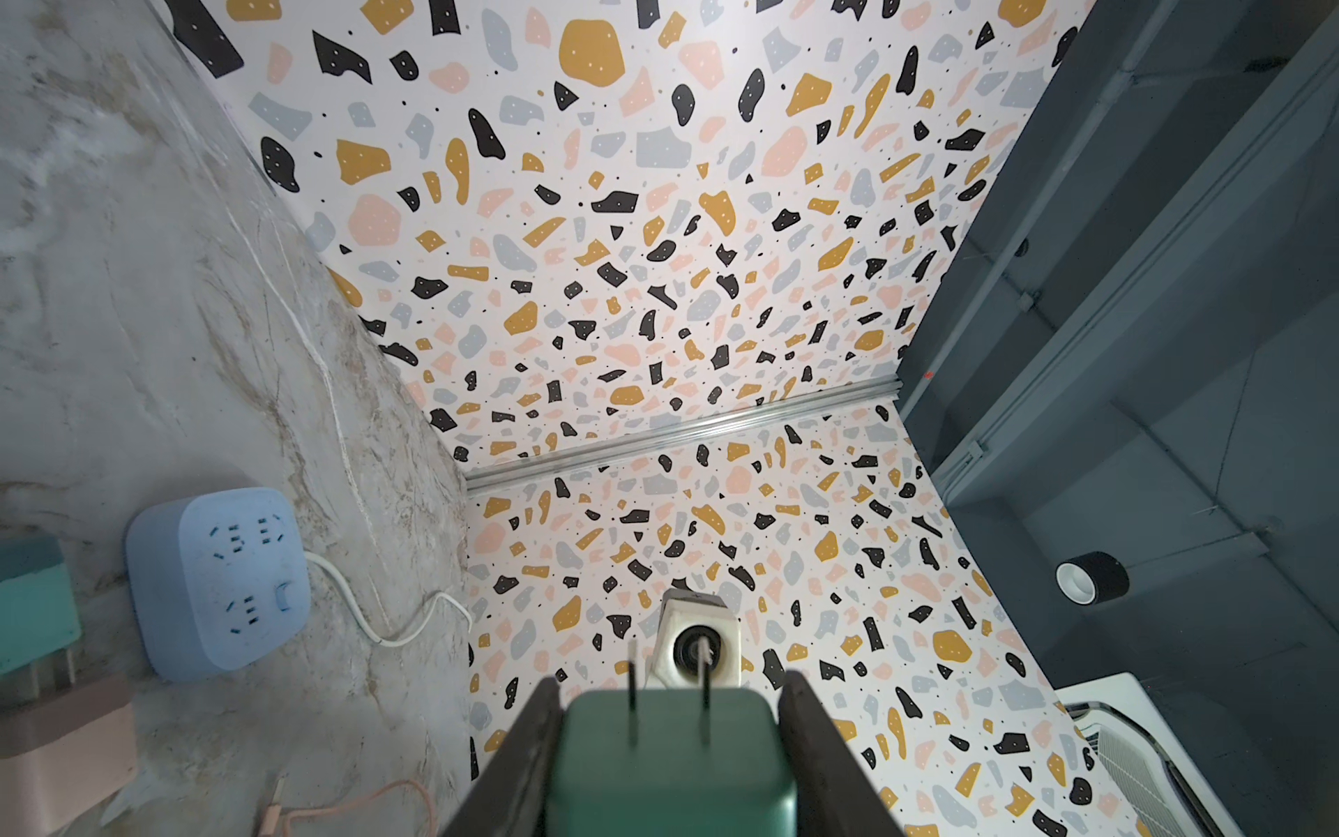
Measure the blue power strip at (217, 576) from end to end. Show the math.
Physical span: about 9.4 cm
Edges: (200, 495), (238, 668)
Apparent span = sqrt((238 - 200)^2 + (668 - 495)^2) = 177 px
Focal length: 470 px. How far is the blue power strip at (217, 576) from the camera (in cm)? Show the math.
Depth = focal length * physical span / apparent span = 470 * 9.4 / 177 = 25.0 cm
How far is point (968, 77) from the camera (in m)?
0.594
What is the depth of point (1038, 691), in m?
0.806
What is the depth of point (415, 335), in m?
0.658
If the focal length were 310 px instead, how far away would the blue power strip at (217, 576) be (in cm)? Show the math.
Depth = focal length * physical span / apparent span = 310 * 9.4 / 177 = 16.5 cm
